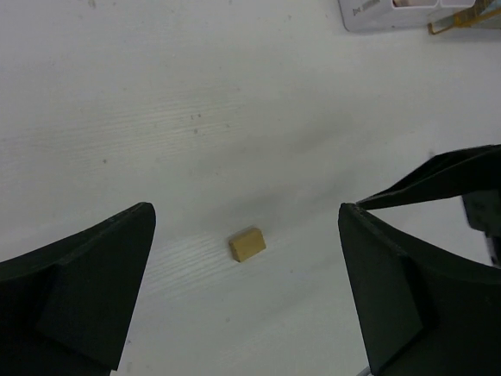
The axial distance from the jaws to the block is 3 inches.
